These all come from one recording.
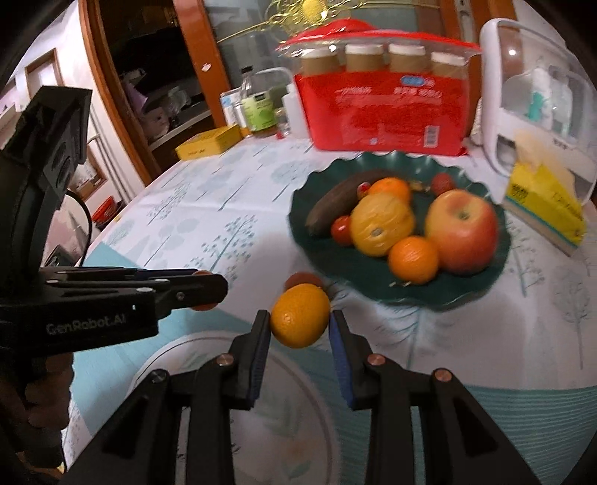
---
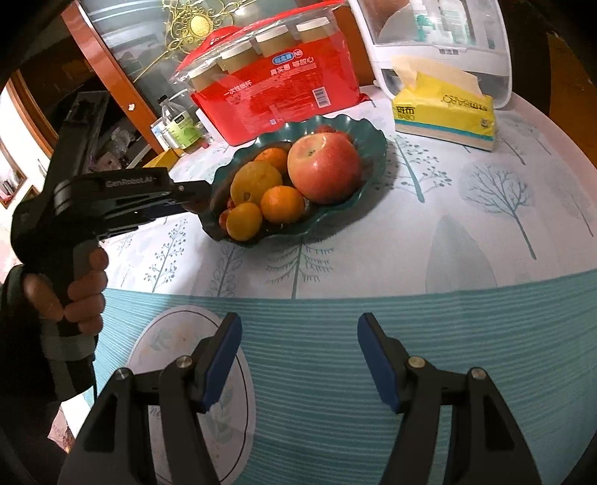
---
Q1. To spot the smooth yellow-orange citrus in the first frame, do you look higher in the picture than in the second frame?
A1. no

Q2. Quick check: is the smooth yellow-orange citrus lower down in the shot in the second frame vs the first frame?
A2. no

